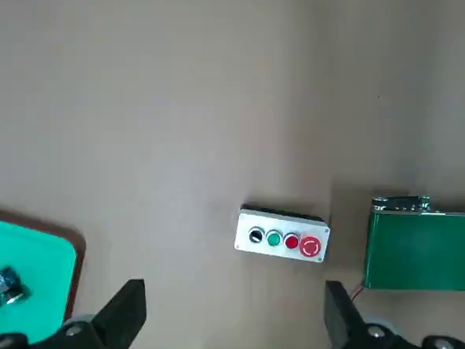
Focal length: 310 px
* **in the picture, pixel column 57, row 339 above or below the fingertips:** below
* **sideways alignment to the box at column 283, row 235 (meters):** 0.06 right
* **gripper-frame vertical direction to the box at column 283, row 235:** down
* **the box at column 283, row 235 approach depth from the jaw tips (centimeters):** 40
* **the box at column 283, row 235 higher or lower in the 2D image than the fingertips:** higher
